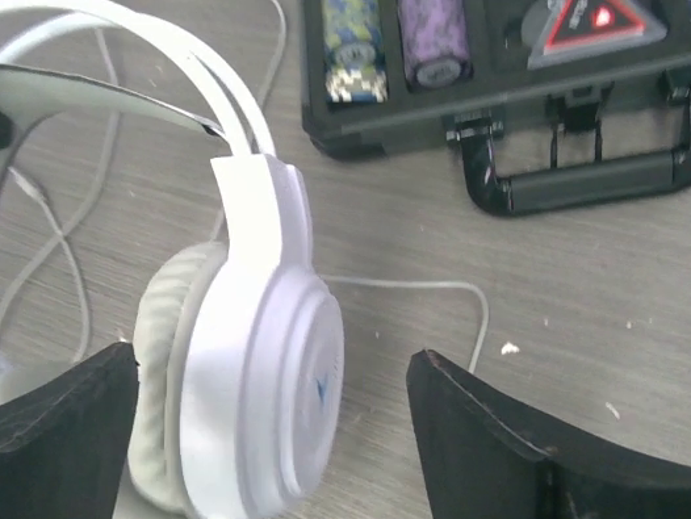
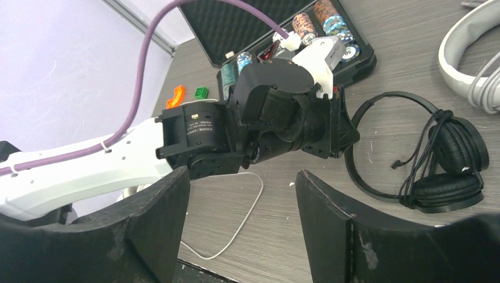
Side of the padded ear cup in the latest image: right.
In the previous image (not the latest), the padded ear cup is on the left.
